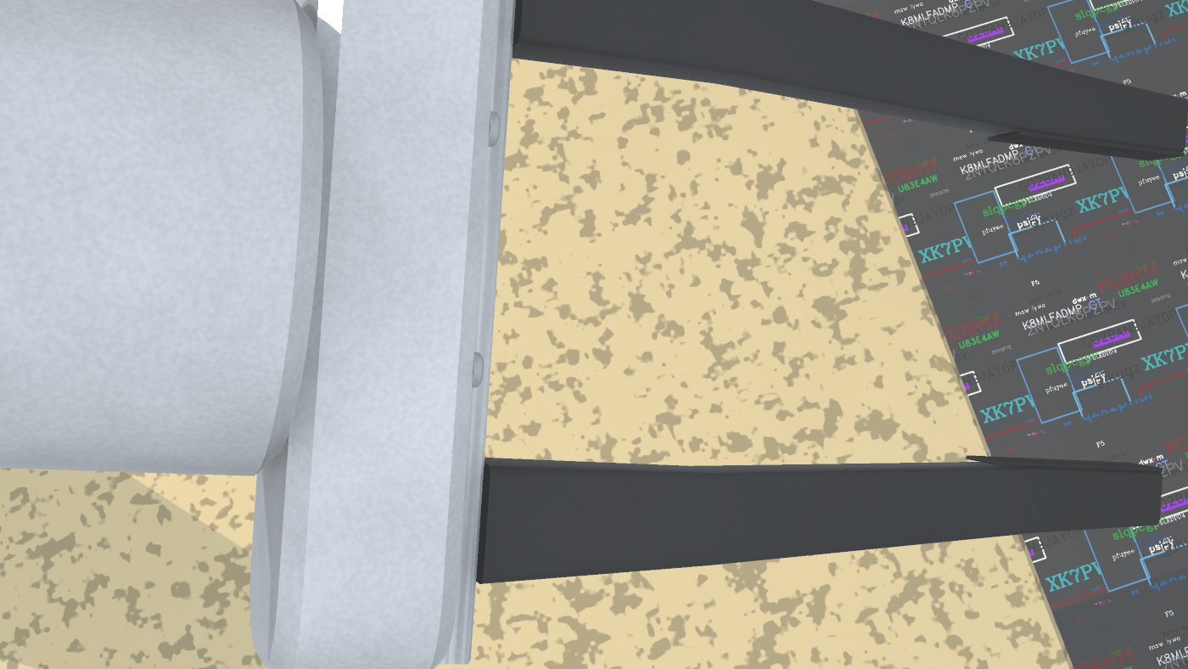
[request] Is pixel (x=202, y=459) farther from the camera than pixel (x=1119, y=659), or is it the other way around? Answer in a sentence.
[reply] Comparing how far pixel (x=202, y=459) and pixel (x=1119, y=659) are from the camera, the farther is pixel (x=1119, y=659).
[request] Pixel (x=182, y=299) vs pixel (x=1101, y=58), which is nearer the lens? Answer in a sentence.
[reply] In the depth comparison of pixel (x=182, y=299) and pixel (x=1101, y=58), the closer one is pixel (x=182, y=299).
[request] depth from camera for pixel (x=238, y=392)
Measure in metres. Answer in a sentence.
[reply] In this image, the depth of pixel (x=238, y=392) is roughly 0.184m.
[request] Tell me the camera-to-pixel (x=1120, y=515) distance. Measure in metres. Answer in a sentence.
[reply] The estimated depth of pixel (x=1120, y=515) from the camera is 0.256m.
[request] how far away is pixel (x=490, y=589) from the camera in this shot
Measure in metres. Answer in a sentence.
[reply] The distance between the lens and pixel (x=490, y=589) is 0.474m.
